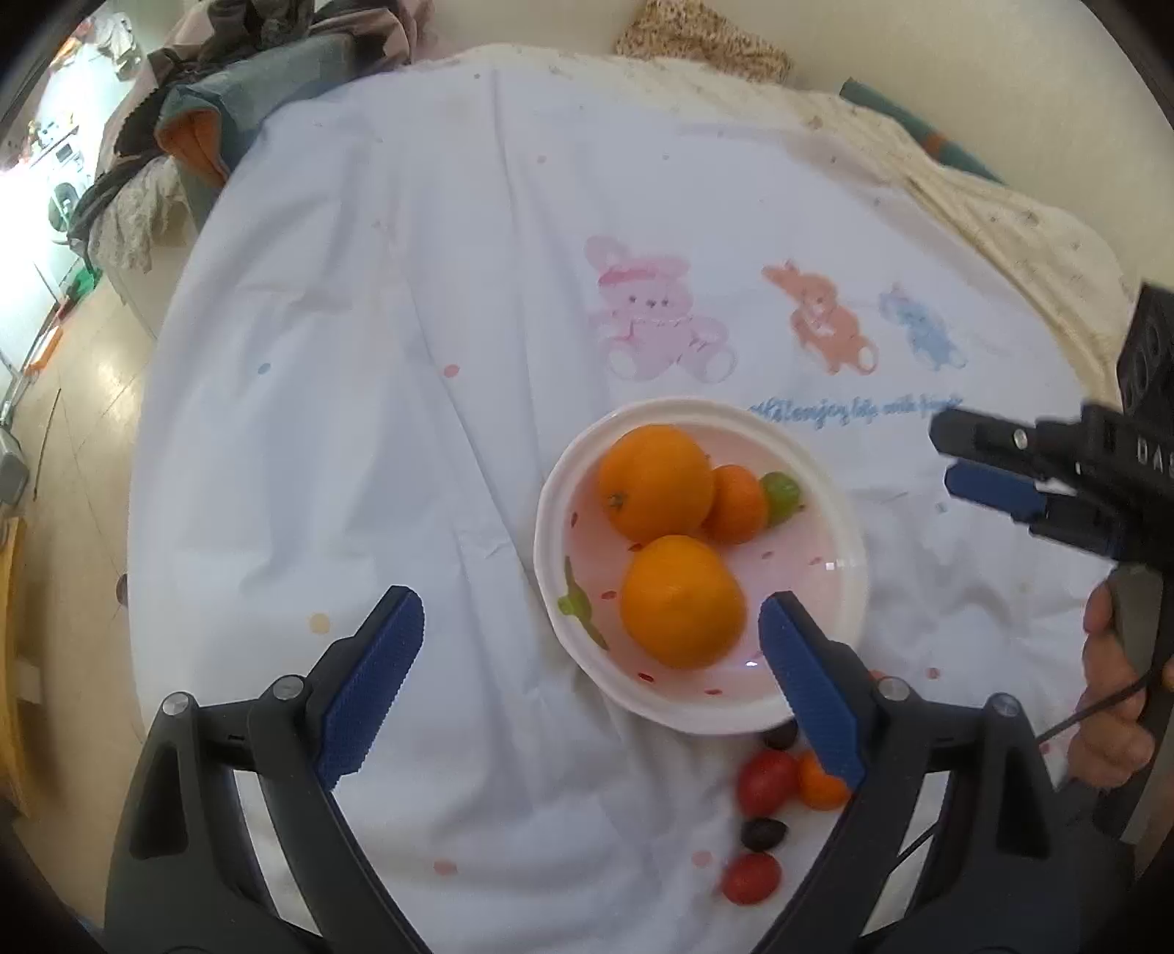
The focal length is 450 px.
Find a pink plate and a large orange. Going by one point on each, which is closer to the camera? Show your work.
Pink plate: at (813, 555), depth ≈ 25.6 cm
Large orange: at (682, 604), depth ≈ 18.1 cm
Compare the depths: 18.1 < 25.6
Answer: large orange
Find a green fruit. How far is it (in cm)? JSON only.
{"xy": [784, 494], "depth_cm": 25.2}
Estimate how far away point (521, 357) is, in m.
0.29
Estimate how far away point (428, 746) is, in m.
0.16
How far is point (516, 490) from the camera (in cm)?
24.3
